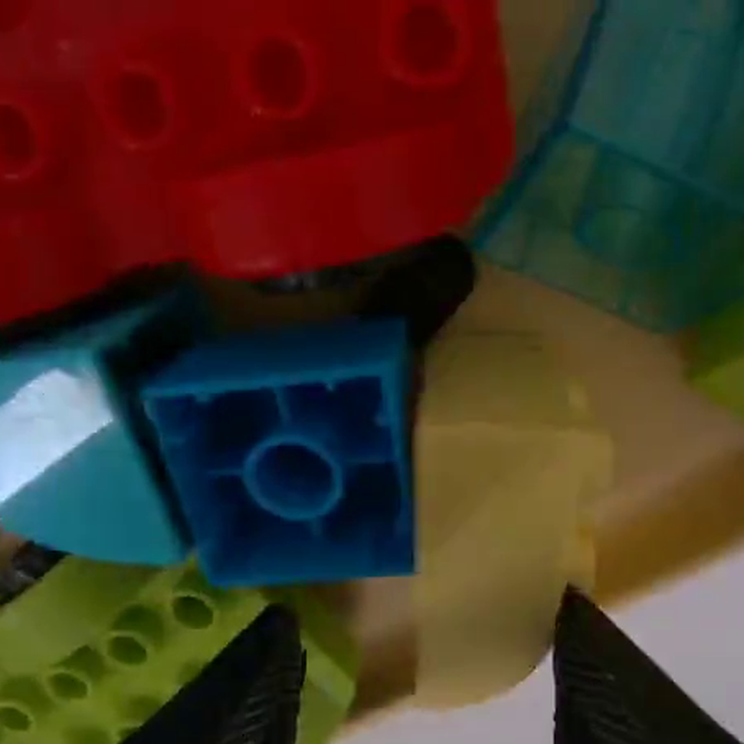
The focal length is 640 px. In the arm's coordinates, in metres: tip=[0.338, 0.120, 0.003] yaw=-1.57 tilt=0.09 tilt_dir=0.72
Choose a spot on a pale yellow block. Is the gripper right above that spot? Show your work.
Pale yellow block: pixel (494, 510)
Going straight down, the gripper lands at: (428, 631)
Gap right in the picture ≈ 0.009 m
Gap up in the picture ≈ 0.024 m
Picture right, in the arm's axes = (cos(yaw), sin(yaw)) = (cos(-1.57), sin(-1.57)) = (0.001, -1.000)
Picture up, in the arm's axes = (-sin(yaw), cos(yaw)) = (1.000, 0.001)
Move = gap right × picture right + gap up × picture up = 0.009 × (0.001, -1.000) + 0.024 × (1.000, 0.001) = (0.024, -0.009) m
Target = tip + move = (0.338, 0.120) + (0.024, -0.009) = (0.362, 0.111) m
Length of the move = √(0.024² + (-0.009)²) = 0.026 m
Lined up (within 0.02 m)? 0.026 ≥ 0.02, so no
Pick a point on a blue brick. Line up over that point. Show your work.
Blue brick: pixel (284, 458)
Going straight down, the gripper lands at: (428, 631)
Gap right in the picture ≈ -0.019 m
Gap up in the picture ≈ 0.029 m
Picture right, in the arm's axes = (cos(yaw), sin(yaw)) = (cos(-1.57), sin(-1.57)) = (0.001, -1.000)
Picture up, in the arm's axes = (-sin(yaw), cos(yaw)) = (1.000, 0.001)
Move = gap right × picture right + gap up × picture up = -0.019 × (0.001, -1.000) + 0.029 × (1.000, 0.001) = (0.029, 0.019) m
Target = tip + move = (0.338, 0.120) + (0.029, 0.019) = (0.367, 0.139) m
Length of the move = √(0.029² + 0.019²) = 0.035 m
Lined up before moving (within 0.02 m)? 0.035 ≥ 0.02, so no
